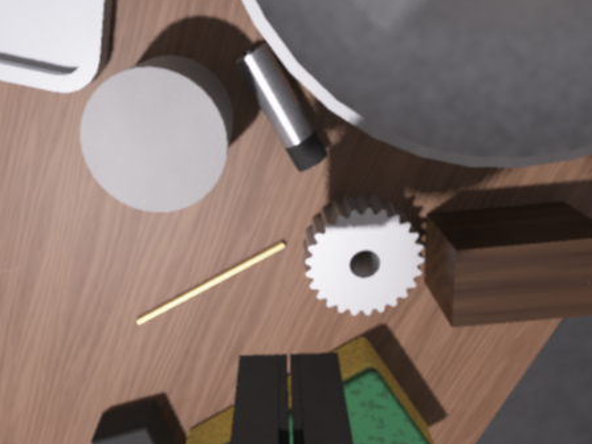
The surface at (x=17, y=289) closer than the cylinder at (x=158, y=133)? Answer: No
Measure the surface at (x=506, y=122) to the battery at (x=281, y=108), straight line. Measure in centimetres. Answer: Close to 8.1 cm.
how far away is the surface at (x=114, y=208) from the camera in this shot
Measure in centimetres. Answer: I'd say 23.5 cm.
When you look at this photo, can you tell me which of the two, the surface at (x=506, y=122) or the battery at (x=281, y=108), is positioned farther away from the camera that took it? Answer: The battery at (x=281, y=108) is the farther one.
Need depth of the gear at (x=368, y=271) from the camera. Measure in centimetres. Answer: About 23.8 cm from the camera.
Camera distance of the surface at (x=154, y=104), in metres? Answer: It's roughly 0.174 m from the lens.
